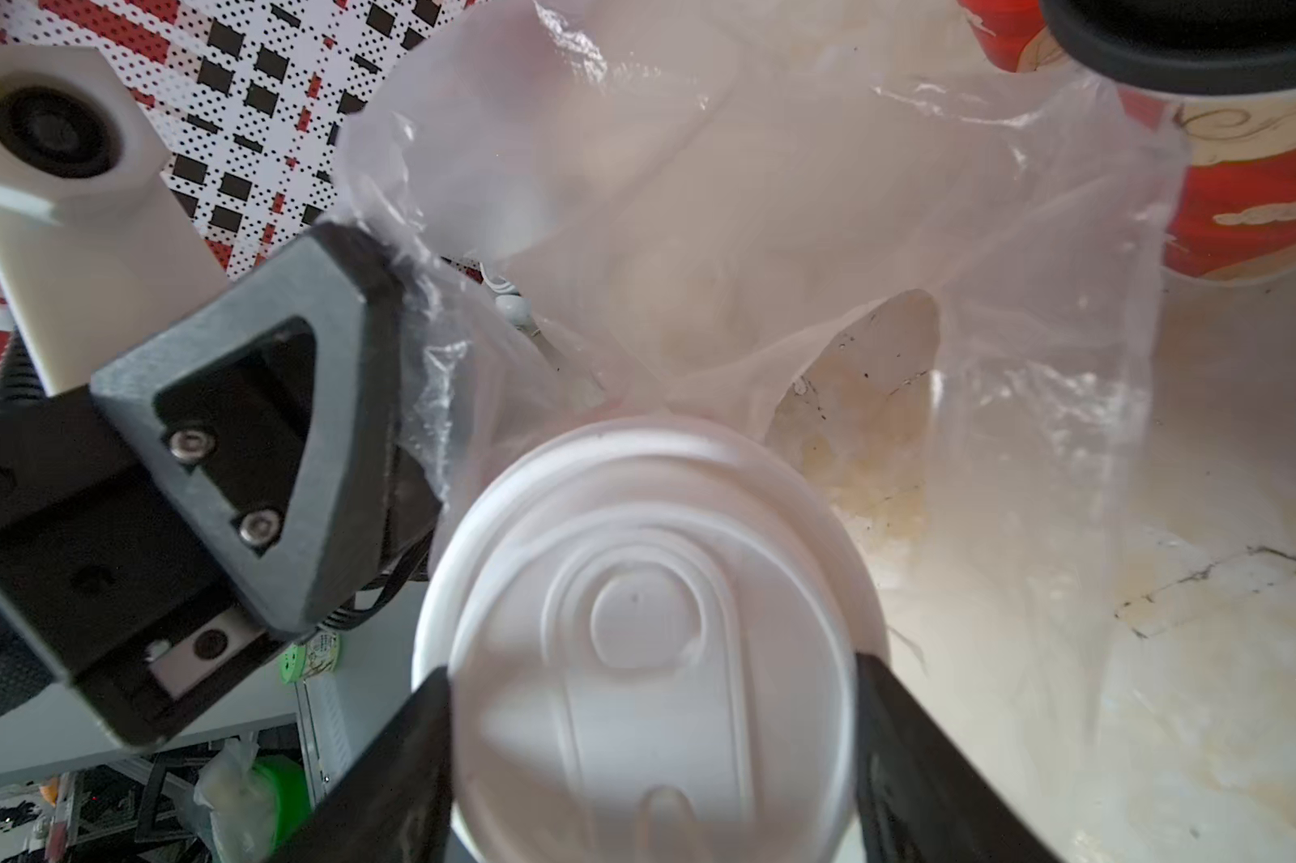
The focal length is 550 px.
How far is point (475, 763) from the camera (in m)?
0.088
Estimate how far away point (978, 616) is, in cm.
25.5
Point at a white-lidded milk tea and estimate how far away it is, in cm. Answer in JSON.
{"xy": [649, 674], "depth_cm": 9.1}
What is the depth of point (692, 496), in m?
0.093
